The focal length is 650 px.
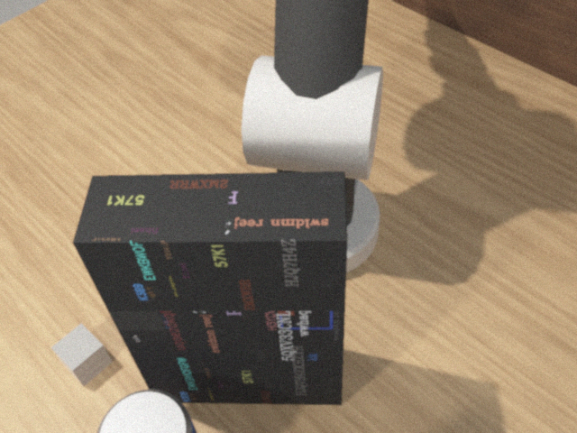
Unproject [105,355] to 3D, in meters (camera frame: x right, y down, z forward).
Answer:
(-0.180, 0.137, 0.630)

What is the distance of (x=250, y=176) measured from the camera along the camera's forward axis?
44.3 cm

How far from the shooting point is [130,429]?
0.488 metres

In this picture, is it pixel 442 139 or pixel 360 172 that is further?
pixel 442 139

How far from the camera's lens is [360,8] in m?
0.529

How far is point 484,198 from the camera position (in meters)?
0.755

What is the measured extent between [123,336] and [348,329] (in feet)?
0.789

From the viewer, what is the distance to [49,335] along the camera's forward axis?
0.668m

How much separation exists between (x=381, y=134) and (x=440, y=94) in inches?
4.38

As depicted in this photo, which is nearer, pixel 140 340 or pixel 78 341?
pixel 140 340

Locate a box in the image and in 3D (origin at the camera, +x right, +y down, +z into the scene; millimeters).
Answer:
[224, 280], at (-44, 45, 445)

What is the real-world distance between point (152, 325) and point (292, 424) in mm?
183

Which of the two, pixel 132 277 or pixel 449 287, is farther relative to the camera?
pixel 449 287

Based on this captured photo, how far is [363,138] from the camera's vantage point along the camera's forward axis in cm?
54.8

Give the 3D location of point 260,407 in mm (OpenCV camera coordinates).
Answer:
(-27, 180, 609)

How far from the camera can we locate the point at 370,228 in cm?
69.1

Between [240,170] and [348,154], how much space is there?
0.877ft

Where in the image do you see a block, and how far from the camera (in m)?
[82,354], 0.612 m

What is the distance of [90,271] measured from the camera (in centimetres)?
44.0
